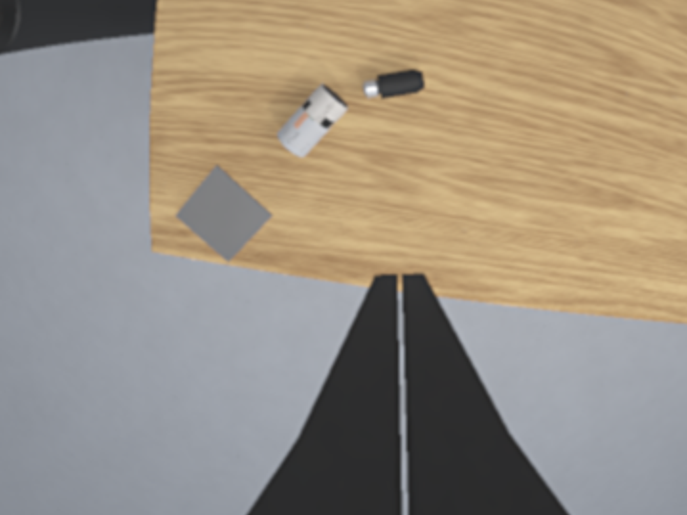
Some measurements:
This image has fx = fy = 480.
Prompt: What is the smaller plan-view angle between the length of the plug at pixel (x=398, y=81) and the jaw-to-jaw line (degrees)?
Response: 8°

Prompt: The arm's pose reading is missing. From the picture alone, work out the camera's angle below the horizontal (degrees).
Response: 63°

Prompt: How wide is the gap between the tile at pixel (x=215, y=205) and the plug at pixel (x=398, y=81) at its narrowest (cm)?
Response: 15.0 cm

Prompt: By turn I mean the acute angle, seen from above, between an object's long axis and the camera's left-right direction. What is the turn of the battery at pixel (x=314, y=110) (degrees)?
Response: 49°

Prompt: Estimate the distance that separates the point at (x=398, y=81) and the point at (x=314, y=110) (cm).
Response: 7.6 cm

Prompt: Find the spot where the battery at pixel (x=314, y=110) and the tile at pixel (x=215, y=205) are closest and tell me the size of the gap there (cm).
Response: 7.1 cm

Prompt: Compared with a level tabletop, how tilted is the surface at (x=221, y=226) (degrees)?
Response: 0°

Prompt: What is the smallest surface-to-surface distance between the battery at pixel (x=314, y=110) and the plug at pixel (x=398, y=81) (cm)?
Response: 1.8 cm

